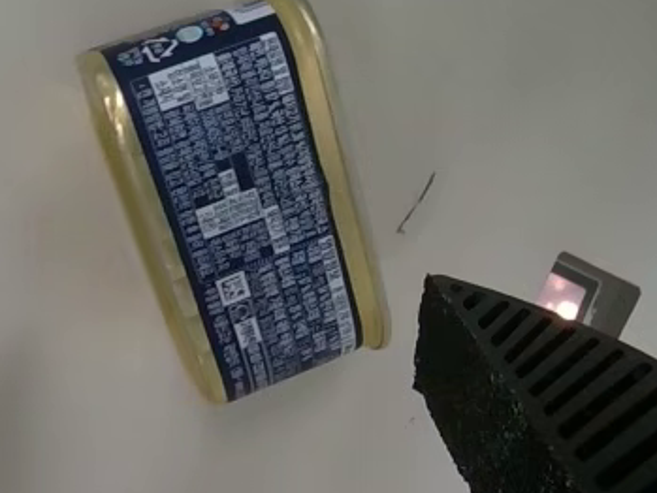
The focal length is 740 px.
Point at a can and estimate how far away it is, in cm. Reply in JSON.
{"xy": [211, 104], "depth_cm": 16.5}
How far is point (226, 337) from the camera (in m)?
0.184
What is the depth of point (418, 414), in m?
0.284
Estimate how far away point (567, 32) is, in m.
0.254
